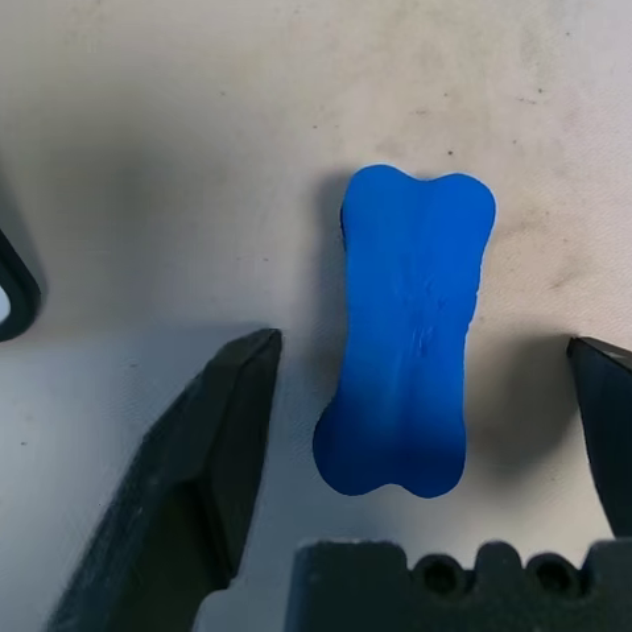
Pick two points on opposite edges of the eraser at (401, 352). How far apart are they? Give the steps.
Physical size ≈ 6.7 cm
Edges: (385, 485), (422, 179)
Apparent size = √((422 - 385)² + (485 - 179)²) = 308 px
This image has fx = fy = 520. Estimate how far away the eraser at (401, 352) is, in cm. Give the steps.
Depth = focal length × physical size / apparent size = 520 × 6.7 / 308 = 11.3 cm
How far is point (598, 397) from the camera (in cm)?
11.2
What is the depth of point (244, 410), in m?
0.093
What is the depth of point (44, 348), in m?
0.127
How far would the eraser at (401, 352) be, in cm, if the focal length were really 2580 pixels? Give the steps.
Depth = focal length × physical size / apparent size = 2580 × 6.7 / 308 = 56.1 cm
